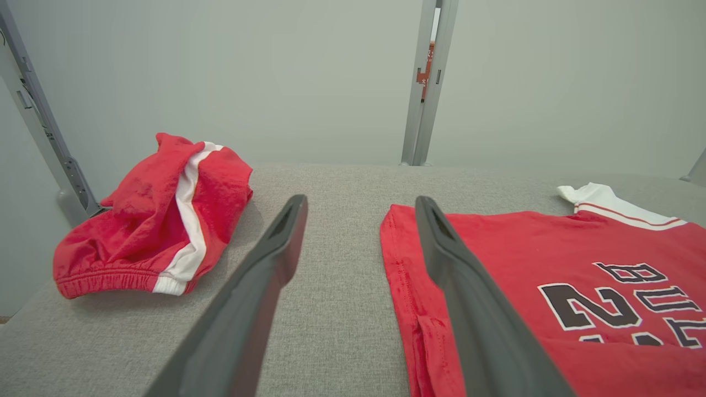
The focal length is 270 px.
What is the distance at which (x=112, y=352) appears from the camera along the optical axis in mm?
189

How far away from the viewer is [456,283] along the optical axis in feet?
0.231

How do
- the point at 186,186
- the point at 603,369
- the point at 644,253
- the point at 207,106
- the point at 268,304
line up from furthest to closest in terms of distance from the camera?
1. the point at 207,106
2. the point at 644,253
3. the point at 186,186
4. the point at 603,369
5. the point at 268,304

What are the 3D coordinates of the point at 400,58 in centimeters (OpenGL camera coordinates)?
(11.9, 32.4, -65.7)

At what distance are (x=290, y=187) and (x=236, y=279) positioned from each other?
1.065 ft

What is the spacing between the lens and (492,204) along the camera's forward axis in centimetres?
36.6

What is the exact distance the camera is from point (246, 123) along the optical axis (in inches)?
28.27

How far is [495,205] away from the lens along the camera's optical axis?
0.364 metres

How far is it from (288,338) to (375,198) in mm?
209

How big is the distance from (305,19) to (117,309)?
633 mm

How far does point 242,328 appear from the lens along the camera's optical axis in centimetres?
6.1

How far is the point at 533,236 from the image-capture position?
0.996 feet

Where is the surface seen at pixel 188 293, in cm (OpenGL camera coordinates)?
(-14.3, -9.0, -23.2)

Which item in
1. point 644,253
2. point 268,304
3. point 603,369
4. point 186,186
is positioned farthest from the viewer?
point 644,253

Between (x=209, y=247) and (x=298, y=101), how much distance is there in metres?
0.547

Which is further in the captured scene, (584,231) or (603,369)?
(584,231)

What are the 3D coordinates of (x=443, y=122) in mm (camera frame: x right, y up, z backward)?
(252, 186, -741)

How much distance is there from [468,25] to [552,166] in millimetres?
499

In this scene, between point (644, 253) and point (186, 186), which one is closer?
point (186, 186)

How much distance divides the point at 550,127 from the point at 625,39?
26.8 cm

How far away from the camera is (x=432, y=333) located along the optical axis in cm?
18.6

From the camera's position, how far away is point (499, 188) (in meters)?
0.411

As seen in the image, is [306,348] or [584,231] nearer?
[306,348]
